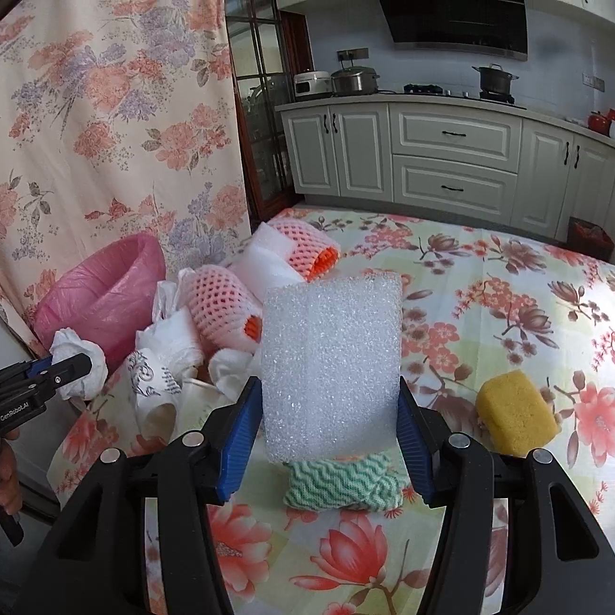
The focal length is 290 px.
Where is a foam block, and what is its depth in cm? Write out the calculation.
Position in the image: (329, 362)
Edge pixels: (261, 367), (399, 367)
Size in the image = 399 − 261 = 138 px
Actual size ≈ 5.0 cm
Depth = focal length × actual size / size in the image = 290 × 5.0 / 138 = 10.5 cm
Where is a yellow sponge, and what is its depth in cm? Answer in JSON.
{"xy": [519, 421], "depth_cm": 16.3}
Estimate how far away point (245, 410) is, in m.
0.090
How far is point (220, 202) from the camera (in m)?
0.671
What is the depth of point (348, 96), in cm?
143.6
